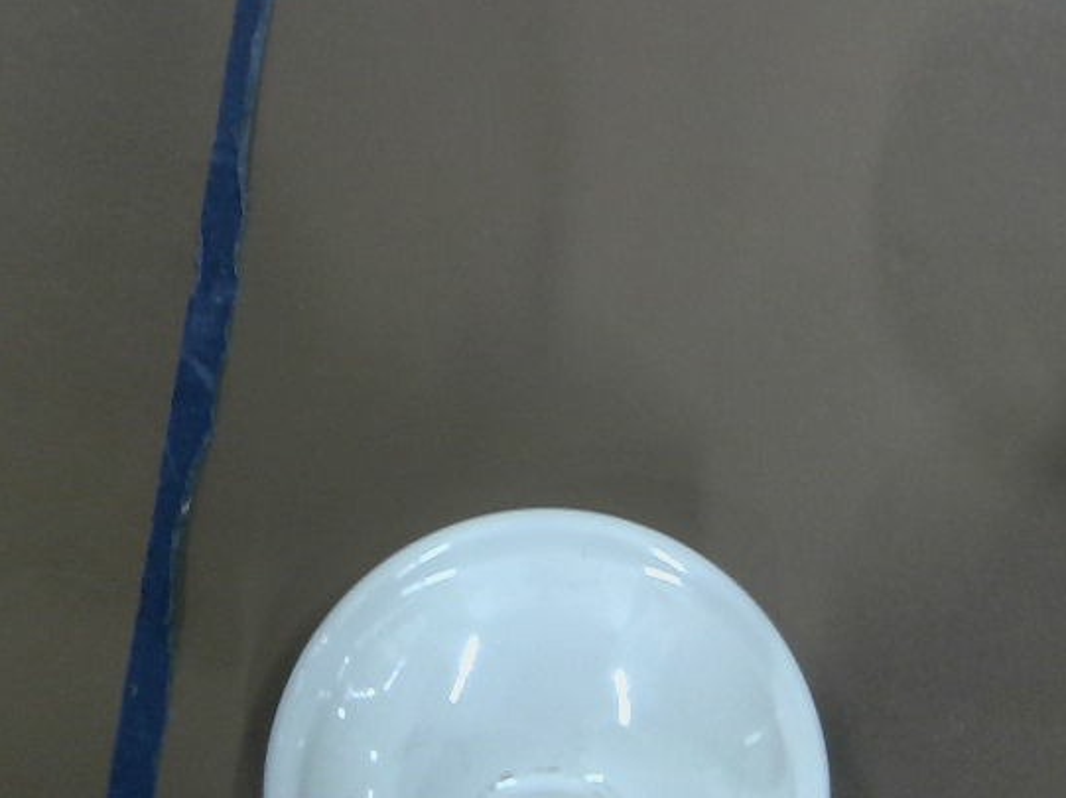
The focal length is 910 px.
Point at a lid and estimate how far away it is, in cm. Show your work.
Pixel: (542, 661)
Endpoints: (302, 653), (791, 653)
Apparent size = 791 - 302 = 489 px
Actual size ~ 9.6 cm
Distance from the camera = focal length * actual size / apparent size = 910 * 9.6 / 489 = 17.9 cm
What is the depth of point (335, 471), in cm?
19.0
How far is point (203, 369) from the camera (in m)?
0.190
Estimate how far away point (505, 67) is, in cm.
19.1
